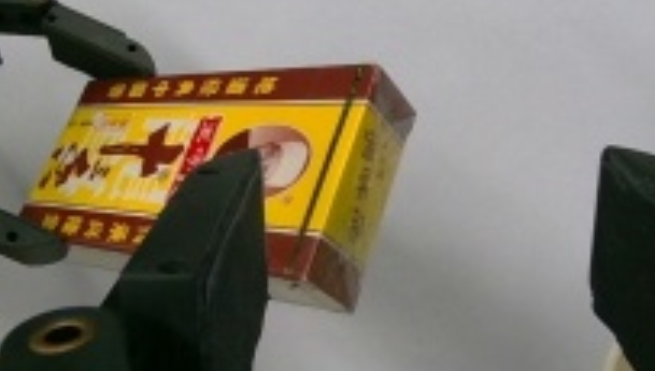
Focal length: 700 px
the box at x=295, y=117 depth (from camera) (meters) = 0.186
the point at x=321, y=282 vs the point at x=292, y=1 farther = point at x=292, y=1
depth excess of the point at x=643, y=59 over the point at x=301, y=224 (meters) = 0.157
closer: the point at x=133, y=137 or the point at x=185, y=314 = point at x=185, y=314
the box at x=295, y=117 → the point at x=185, y=314 length (meters) = 0.120
the point at x=259, y=59 camera range (meters) = 0.370
